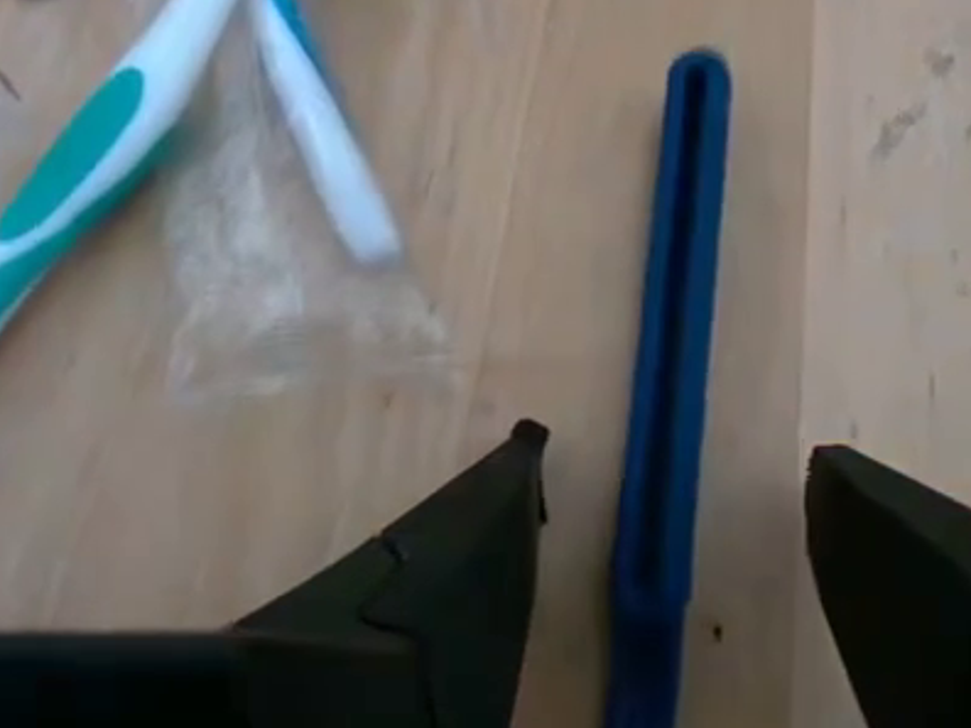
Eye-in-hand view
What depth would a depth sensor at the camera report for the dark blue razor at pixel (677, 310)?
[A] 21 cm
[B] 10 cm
[B] 10 cm
